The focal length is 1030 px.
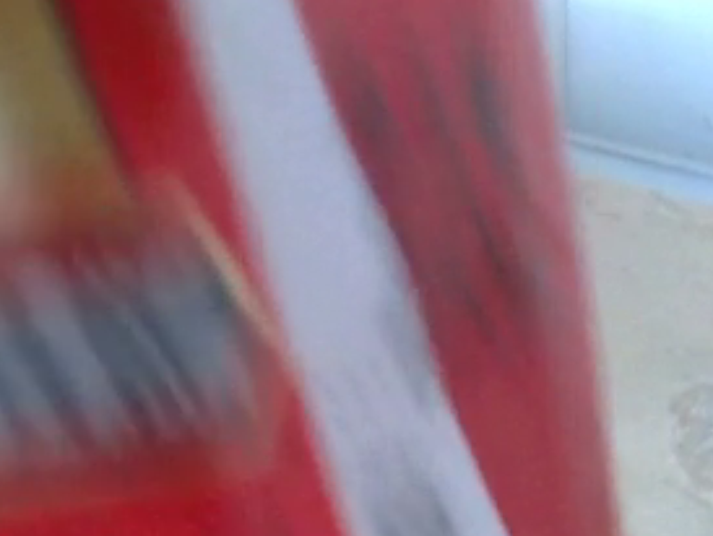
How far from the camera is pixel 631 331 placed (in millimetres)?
540

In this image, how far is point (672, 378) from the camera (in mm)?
512

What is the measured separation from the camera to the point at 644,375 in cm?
51.6

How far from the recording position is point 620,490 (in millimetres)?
465

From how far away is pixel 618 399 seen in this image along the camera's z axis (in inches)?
19.98

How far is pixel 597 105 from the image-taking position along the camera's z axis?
75.5 cm

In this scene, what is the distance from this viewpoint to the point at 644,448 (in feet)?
1.58

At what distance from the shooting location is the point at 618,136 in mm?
760

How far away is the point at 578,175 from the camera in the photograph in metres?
0.65
